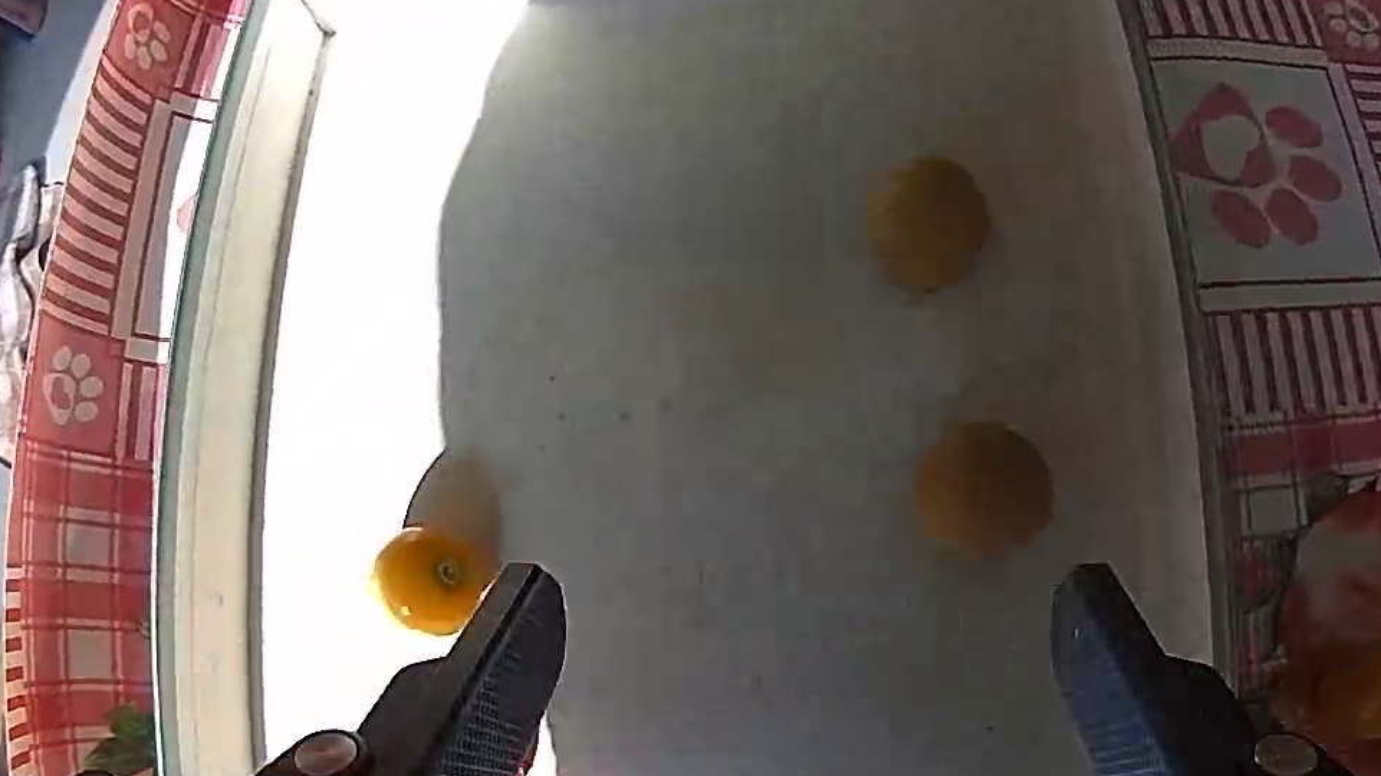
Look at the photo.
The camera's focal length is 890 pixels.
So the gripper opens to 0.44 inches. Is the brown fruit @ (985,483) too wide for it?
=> yep
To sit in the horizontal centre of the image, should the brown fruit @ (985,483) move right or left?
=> left
